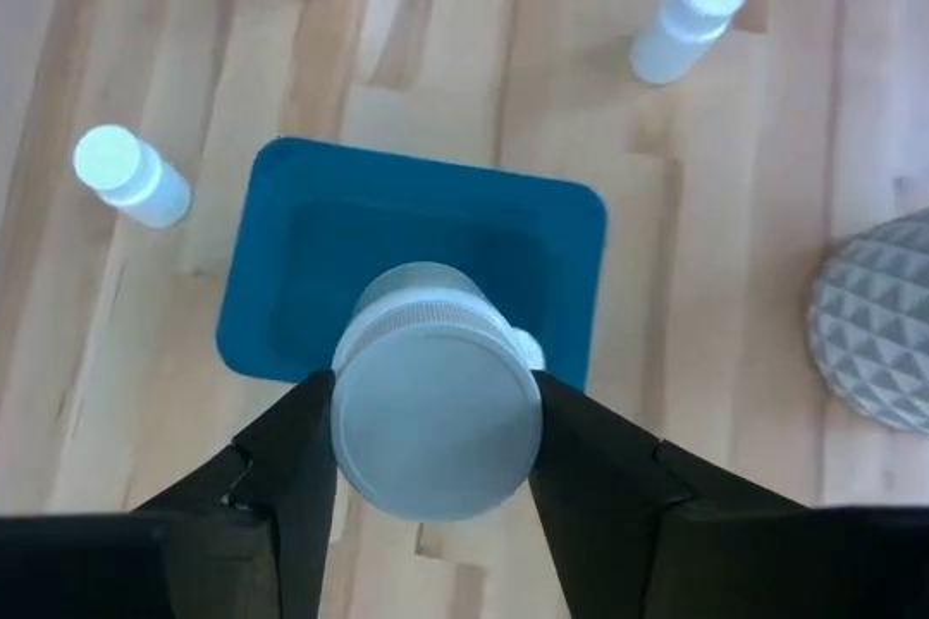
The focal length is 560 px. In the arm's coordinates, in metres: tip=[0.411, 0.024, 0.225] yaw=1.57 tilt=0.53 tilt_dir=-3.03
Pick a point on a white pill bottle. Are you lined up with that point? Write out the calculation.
White pill bottle: pixel (437, 413)
Spot straight below the gripper: (441, 403)
Gap right in the picture ≈ -0.001 m
Gap up in the picture ≈ -0.002 m
Picture right, in the arm's axes = (cos(yaw), sin(yaw)) = (cos(1.57), sin(1.57)) = (0.001, 1.000)
Picture up, in the arm's axes = (-sin(yaw), cos(yaw)) = (-1.000, 0.001)
Move = gap right · picture right + gap up · picture up = -0.001 · (0.001, 1.000) + (-0.002) · (-1.000, 0.001) = (0.002, -0.001) m
Target = tip + move = (0.411, 0.024) + (0.002, -0.001) = (0.413, 0.023) m
Distance to move = √(0.002² + (-0.001)²) = 0.002 m
Lined up (within 0.02 m)? 0.002 < 0.02, so yes
